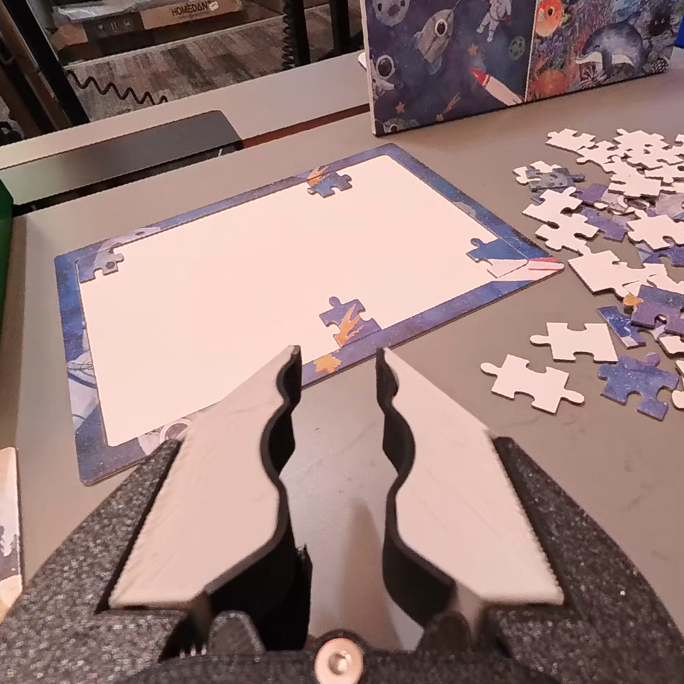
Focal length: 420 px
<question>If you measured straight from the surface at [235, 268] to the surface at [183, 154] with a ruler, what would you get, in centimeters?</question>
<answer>20.5 centimeters.</answer>
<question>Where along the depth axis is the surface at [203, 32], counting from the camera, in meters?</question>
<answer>3.500 meters.</answer>
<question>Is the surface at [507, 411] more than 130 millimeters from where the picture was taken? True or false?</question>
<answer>True.</answer>
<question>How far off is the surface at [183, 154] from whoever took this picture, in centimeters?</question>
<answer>44.1 centimeters.</answer>
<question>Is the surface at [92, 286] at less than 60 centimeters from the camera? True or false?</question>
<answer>True.</answer>
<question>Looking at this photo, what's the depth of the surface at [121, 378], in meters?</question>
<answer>0.245 meters.</answer>
